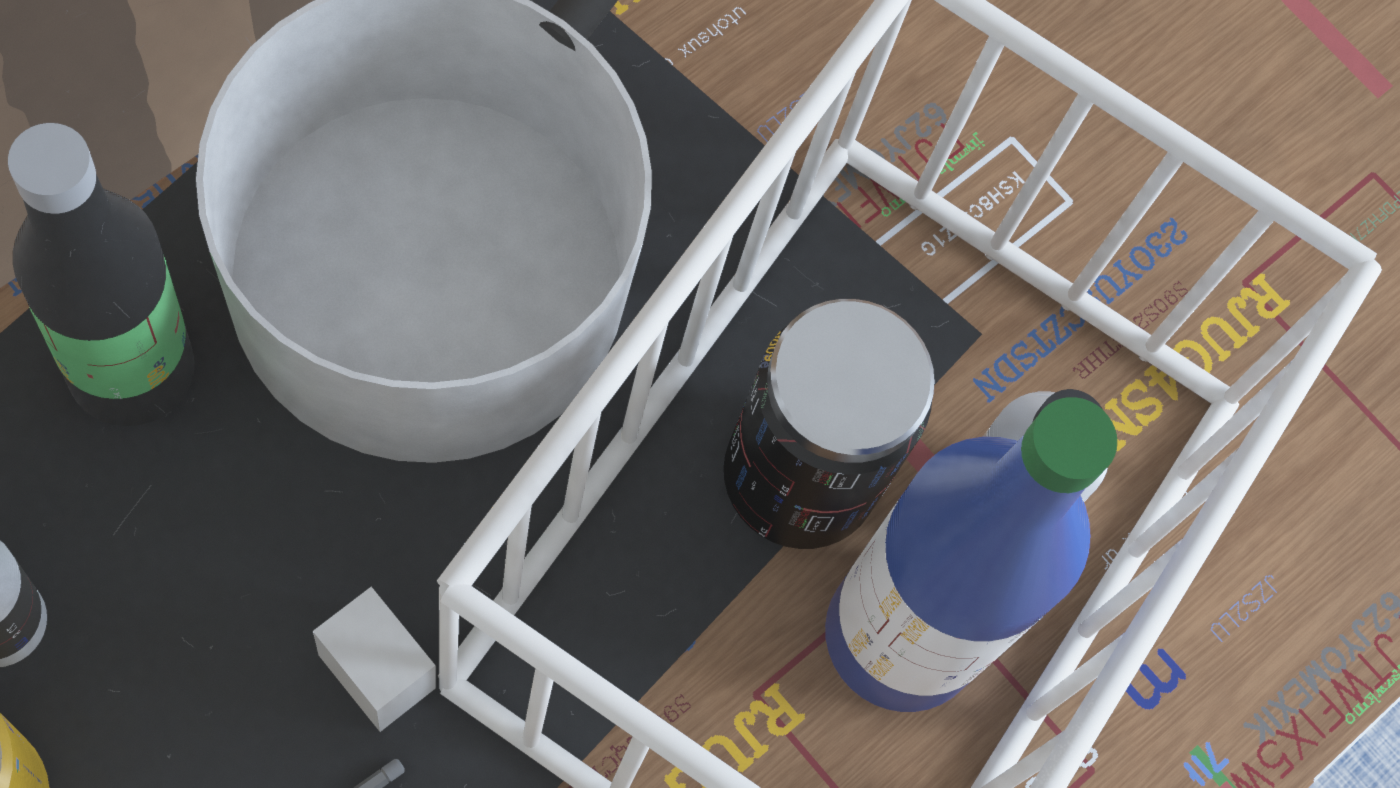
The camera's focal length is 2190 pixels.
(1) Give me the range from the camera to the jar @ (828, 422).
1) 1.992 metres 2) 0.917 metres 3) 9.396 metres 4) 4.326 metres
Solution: 2
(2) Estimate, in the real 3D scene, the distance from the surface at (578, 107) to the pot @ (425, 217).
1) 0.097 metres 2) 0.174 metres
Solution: 1
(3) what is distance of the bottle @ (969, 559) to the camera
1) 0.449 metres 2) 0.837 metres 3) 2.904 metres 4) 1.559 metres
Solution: 2
